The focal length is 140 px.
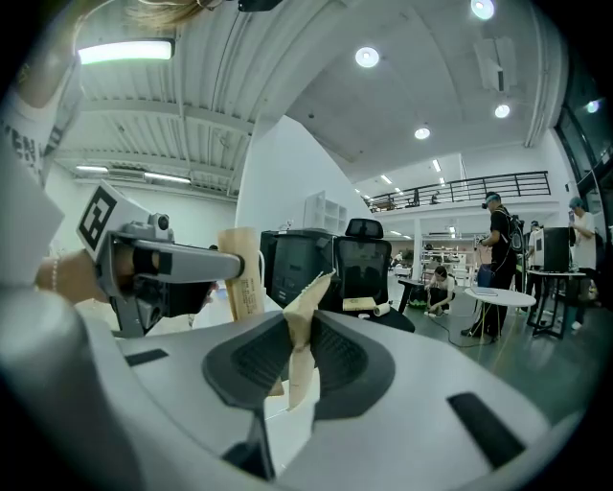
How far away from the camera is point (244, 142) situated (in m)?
2.06

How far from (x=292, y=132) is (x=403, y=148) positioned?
476.2 centimetres

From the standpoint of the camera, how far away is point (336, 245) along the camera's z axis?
1278 mm

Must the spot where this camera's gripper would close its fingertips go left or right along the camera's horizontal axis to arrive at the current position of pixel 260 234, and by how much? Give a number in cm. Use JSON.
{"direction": "left", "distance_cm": 44.7}

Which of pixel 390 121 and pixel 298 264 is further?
pixel 390 121

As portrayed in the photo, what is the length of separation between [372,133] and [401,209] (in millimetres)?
3106

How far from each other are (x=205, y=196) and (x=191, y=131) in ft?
7.60

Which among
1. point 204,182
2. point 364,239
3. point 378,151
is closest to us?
point 364,239

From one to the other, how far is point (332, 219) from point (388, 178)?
17.766 ft

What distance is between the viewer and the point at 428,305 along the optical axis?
1809 mm

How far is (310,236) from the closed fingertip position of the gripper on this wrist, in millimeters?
1088

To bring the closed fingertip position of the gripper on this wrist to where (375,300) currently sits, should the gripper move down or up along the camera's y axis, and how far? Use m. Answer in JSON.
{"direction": "down", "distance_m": 0.442}

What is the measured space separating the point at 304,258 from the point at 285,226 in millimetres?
364

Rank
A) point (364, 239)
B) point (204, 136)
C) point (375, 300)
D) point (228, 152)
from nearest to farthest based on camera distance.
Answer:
point (375, 300) < point (364, 239) < point (204, 136) < point (228, 152)

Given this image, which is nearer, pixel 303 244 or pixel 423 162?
pixel 303 244

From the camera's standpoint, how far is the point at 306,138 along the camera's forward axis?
2.83 metres

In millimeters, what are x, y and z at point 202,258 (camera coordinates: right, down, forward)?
(-92, 14, 112)

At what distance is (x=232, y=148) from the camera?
218.3 centimetres

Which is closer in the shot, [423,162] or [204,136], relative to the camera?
[204,136]

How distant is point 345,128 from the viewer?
14.429 feet

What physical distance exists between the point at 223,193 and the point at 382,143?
6200 mm

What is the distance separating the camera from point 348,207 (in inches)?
136.37

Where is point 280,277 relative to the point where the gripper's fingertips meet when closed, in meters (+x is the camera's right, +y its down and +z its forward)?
(-0.232, 0.282, 1.225)

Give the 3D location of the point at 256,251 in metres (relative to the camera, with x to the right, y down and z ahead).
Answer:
(-0.054, 0.010, 0.153)

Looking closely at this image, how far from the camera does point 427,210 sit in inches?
160.83

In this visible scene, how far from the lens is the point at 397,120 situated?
11.283ft

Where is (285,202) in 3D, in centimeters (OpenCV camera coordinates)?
(-34.5, -70.0, 248.7)
